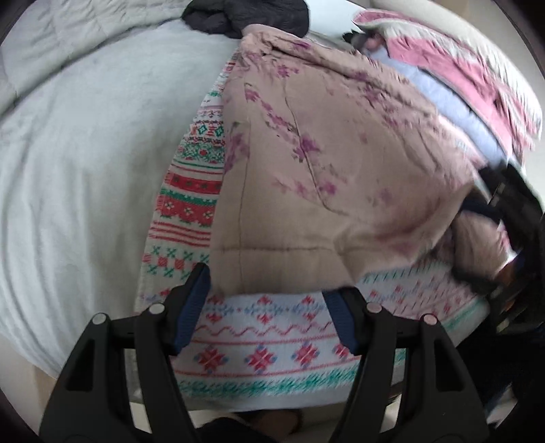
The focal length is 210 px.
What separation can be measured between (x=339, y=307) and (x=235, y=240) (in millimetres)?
57

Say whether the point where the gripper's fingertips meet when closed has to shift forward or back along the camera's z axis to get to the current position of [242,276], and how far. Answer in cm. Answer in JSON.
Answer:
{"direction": "back", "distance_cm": 3.9}

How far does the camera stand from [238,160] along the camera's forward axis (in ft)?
0.40

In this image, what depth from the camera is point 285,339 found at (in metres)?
0.11

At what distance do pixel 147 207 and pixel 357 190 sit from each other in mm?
159

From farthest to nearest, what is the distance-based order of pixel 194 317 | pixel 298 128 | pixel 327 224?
1. pixel 298 128
2. pixel 327 224
3. pixel 194 317

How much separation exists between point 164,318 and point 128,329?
18 mm

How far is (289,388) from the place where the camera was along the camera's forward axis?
0.10 m

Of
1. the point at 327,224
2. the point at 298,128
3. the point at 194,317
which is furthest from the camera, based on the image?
the point at 298,128

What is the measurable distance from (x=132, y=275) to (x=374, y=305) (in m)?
0.14

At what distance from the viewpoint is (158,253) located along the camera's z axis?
12.1 centimetres

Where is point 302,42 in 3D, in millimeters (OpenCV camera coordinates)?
(62, -320, 273)

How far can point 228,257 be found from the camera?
94 mm

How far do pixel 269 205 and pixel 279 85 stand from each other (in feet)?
0.64

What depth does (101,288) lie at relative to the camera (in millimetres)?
99

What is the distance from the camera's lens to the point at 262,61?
0.25 meters

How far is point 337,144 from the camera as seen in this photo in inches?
7.02

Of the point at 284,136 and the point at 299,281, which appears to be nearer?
the point at 299,281

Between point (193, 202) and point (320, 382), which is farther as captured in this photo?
point (193, 202)

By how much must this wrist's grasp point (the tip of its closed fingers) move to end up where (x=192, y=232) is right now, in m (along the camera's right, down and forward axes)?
(-0.050, -0.026, 0.003)

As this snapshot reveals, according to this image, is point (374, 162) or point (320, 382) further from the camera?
point (374, 162)

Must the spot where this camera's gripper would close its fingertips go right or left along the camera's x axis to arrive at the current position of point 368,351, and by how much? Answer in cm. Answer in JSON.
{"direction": "right", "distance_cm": 3.3}

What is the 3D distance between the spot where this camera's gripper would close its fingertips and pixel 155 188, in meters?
0.11

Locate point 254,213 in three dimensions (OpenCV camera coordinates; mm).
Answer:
(-6, -3, 103)

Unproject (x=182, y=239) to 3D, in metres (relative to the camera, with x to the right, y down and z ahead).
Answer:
(-0.056, 0.013, 0.129)

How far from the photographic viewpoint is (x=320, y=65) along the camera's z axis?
301 mm

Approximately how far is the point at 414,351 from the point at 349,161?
156 millimetres
